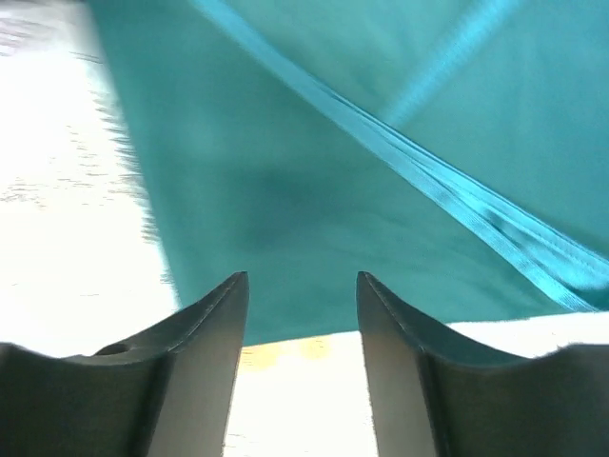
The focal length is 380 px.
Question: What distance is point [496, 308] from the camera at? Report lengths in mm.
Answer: 213 mm

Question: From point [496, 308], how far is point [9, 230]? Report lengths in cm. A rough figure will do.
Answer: 28 cm

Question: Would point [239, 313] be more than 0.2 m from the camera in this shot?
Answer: no

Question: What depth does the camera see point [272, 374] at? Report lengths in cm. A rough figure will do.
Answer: 24 cm

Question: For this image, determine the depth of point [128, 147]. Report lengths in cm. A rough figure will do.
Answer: 19 cm

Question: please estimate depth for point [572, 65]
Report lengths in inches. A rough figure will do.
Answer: 7 in

